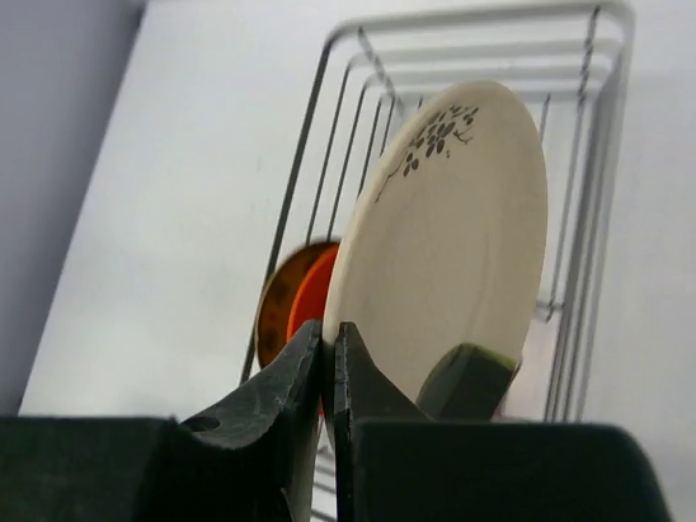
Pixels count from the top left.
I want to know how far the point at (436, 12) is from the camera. 21.2 inches
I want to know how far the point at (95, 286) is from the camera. 26.4 inches
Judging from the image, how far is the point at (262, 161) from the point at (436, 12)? 10.0 inches
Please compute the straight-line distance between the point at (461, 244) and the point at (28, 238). 28.4 inches
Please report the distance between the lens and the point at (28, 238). 28.2 inches
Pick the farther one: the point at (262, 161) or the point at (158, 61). the point at (158, 61)
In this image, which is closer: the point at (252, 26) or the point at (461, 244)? the point at (461, 244)
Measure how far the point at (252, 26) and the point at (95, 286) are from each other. 16.0 inches
